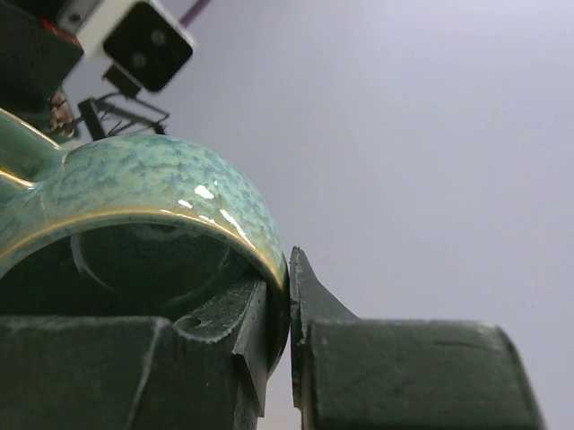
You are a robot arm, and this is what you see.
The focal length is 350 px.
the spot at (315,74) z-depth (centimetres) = 71.3
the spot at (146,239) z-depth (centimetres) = 15.5
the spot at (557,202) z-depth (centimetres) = 57.1
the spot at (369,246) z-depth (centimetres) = 64.4
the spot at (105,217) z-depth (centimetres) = 9.0
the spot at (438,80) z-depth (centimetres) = 63.4
